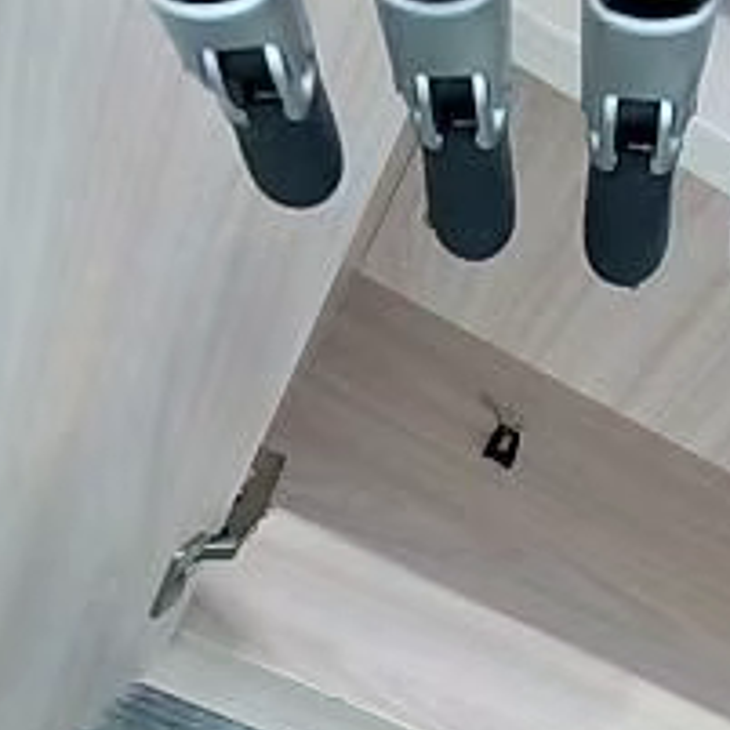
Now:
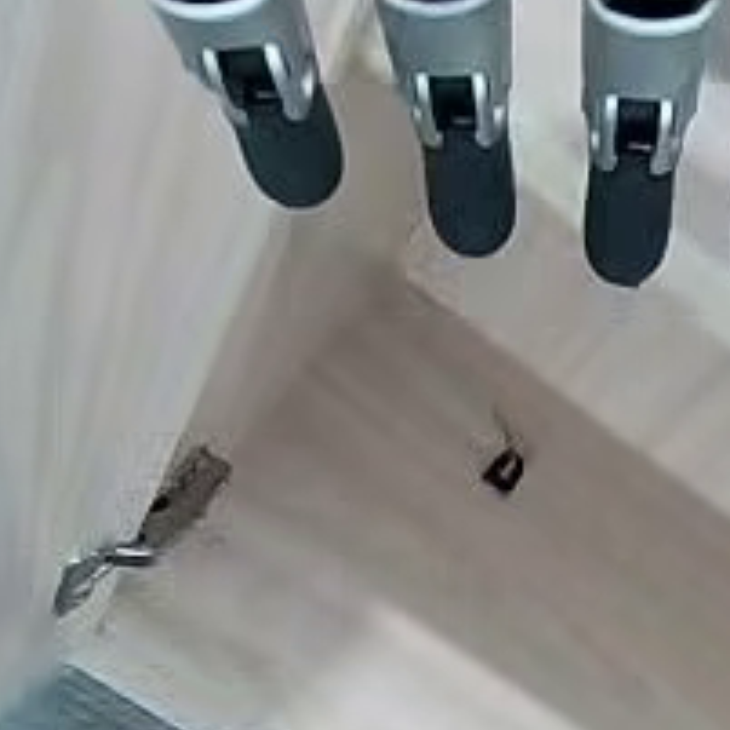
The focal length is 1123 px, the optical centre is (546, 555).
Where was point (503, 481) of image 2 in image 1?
[502, 454]
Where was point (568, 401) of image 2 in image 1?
[543, 376]
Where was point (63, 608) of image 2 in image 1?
[153, 612]
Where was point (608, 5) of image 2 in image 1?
on the gripper
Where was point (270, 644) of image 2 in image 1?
[330, 630]
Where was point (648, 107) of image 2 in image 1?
on the gripper
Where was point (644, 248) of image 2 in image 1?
on the gripper
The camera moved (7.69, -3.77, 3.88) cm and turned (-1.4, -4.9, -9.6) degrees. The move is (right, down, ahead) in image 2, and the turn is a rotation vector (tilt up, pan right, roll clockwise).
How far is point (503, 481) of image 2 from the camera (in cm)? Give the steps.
Match in image 1: (502, 454)
Lens distortion: small
With the camera's turn undone = (502, 454) rotated by (1.4, 4.9, 9.6) degrees = (618, 428)
Disparity in x = 618 - 503 = 115 px
Pixels from centre = 618 - 546 = 72 px
Depth = (focal length * move right - pixels from centre * move ahead) / disparity = (1123 * 7.69 - 72 * 3.88) / 115 = (8635.87 - 279.36) / 115 = 8356.51 / 115 = 72.7 cm
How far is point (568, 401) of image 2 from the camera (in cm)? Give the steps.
Match in image 1: (543, 376)
Lens distortion: small
With the camera's turn undone = (543, 376) rotated by (1.4, 4.9, 9.6) degrees = (672, 357)
Disparity in x = 672 - 568 = 104 px
Pixels from centre = 672 - 546 = 126 px
Depth = (focal length * move right - pixels from centre * move ahead) / disparity = (1123 * 7.69 - 126 * 3.88) / 104 = (8635.87 - 488.88) / 104 = 8146.99 / 104 = 78.3 cm
